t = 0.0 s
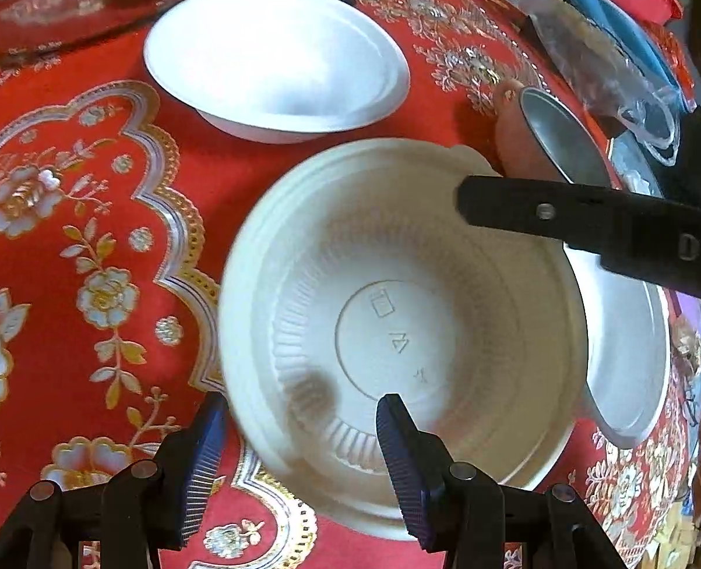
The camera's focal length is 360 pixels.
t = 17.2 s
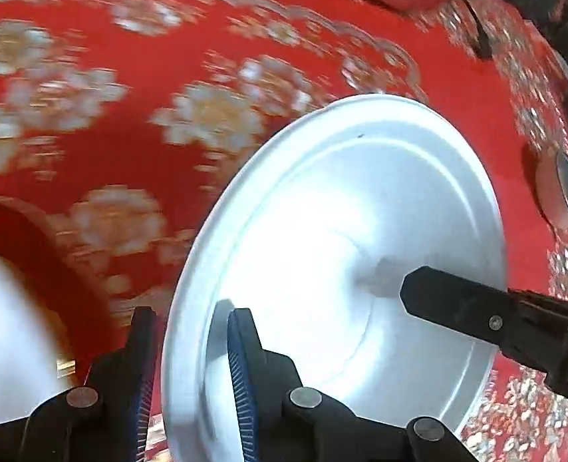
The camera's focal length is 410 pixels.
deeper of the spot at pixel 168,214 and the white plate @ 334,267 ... the spot at pixel 168,214
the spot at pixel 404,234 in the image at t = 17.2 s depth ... 15.5 centimeters
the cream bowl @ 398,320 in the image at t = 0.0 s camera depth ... 15.4 centimeters
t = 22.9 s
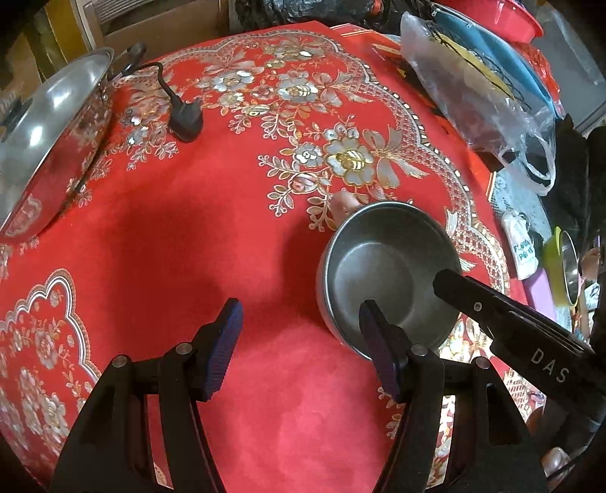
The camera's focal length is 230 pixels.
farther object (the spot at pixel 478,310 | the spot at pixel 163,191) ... the spot at pixel 163,191
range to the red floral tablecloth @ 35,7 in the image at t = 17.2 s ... 22.8 centimeters
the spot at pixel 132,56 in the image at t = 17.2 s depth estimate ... 25.4 centimeters
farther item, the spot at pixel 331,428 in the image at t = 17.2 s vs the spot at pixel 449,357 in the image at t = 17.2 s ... the spot at pixel 449,357 in the image at t = 17.2 s
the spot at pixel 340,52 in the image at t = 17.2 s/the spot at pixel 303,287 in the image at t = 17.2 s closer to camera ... the spot at pixel 303,287 in the image at t = 17.2 s
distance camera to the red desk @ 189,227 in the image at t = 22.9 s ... 16.4 centimeters
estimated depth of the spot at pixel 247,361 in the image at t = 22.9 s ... 14.6 centimeters
